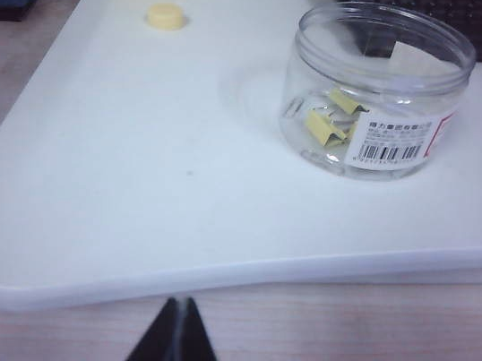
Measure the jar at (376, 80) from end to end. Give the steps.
Actual size ≈ 11.2 cm
Endpoints: (353, 177), (395, 7)
Size in the image = √((395 − 353)² + (177 − 7)²) = 175 px
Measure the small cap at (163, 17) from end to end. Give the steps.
Actual size ≈ 3.3 cm
Endpoints: (147, 17), (183, 17)
Size in the image = 183 − 147 = 36 px
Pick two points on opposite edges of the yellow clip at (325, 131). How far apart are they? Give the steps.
Actual size ≈ 2.4 cm
Endpoints: (308, 115), (338, 144)
Size in the image = √((338 − 308)² + (144 − 115)²) = 42 px
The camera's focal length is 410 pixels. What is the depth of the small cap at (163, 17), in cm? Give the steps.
Depth = focal length × actual size / size in the image = 410 × 3.3 / 36 = 37.6 cm
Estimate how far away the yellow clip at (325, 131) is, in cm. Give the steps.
Depth = focal length × actual size / size in the image = 410 × 2.4 / 42 = 23.4 cm
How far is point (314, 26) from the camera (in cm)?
25.5
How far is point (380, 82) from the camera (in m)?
0.20
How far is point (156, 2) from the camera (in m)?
0.42
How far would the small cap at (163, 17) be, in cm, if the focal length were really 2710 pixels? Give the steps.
Depth = focal length × actual size / size in the image = 2710 × 3.3 / 36 = 248.4 cm
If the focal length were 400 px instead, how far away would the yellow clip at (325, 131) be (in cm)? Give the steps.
Depth = focal length × actual size / size in the image = 400 × 2.4 / 42 = 22.9 cm
